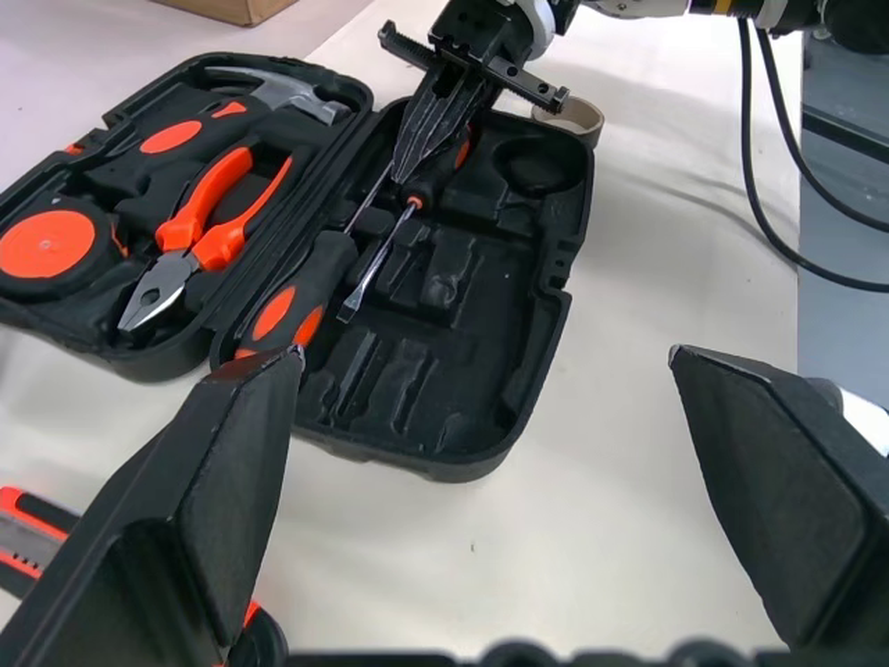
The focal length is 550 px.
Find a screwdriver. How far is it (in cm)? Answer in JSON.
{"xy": [421, 193], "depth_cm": 30.6}
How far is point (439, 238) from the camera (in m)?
0.285
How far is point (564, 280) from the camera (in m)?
0.268
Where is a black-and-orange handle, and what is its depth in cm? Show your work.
Position in the image: (288, 320)
Edge pixels: (281, 288), (323, 317)
Apparent size = √((323 − 281)² + (317 − 288)²) = 51 px
Actual size ≈ 2.3 cm
Depth = focal length × actual size ÷ apparent size = 550 × 2.3 ÷ 51 = 24.8 cm
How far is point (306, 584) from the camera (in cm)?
20.3
